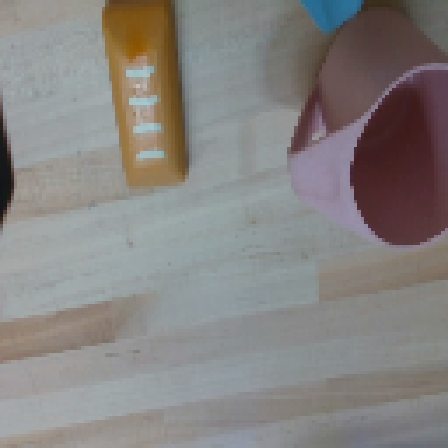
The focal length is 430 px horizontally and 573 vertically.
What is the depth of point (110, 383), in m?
0.42
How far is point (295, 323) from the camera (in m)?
0.39
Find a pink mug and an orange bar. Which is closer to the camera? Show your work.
Pink mug: at (379, 155), depth: about 31.6 cm
Orange bar: at (145, 92), depth: about 28.6 cm
Compare the depths: 28.6 < 31.6
Closer to the camera: orange bar
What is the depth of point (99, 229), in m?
0.35
